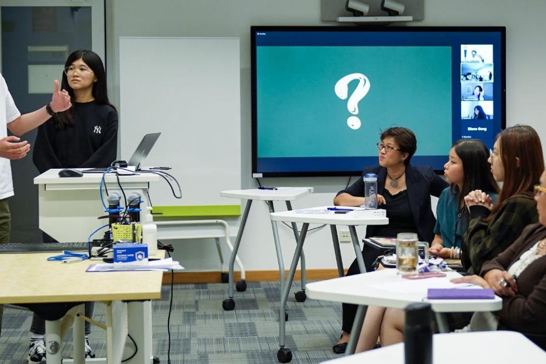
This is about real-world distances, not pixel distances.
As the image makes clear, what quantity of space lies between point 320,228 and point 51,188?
2.53 meters

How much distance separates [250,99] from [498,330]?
4489 mm

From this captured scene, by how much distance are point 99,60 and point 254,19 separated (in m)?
2.18

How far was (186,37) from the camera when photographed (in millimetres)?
6928

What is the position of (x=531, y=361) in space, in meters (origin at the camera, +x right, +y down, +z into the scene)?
(0.59, 0.41, 2.09)

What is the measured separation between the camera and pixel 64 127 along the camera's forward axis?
16.9ft

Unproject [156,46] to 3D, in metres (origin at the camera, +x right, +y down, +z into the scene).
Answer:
(-0.85, -1.00, 6.89)

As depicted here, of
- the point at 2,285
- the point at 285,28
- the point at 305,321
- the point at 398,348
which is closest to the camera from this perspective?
the point at 398,348

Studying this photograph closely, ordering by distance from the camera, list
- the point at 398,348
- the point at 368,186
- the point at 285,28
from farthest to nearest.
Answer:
1. the point at 285,28
2. the point at 368,186
3. the point at 398,348

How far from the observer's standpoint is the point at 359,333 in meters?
3.49

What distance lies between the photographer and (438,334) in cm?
262

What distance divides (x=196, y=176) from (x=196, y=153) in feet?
0.56

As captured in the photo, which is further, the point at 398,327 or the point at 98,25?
the point at 98,25

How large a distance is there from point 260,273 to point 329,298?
4.31 meters

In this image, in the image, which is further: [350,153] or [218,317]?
[350,153]

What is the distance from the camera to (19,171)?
23.8ft

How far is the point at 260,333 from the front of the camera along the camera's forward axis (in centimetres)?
557

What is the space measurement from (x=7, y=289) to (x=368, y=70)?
4522mm

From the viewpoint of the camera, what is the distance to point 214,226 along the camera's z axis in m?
6.83

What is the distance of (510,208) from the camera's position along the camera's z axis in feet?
11.4

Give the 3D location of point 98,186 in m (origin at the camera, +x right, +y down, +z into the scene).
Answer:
(-0.76, 0.02, 4.15)

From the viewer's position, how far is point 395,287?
3027mm

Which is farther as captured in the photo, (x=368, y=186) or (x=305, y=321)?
(x=305, y=321)
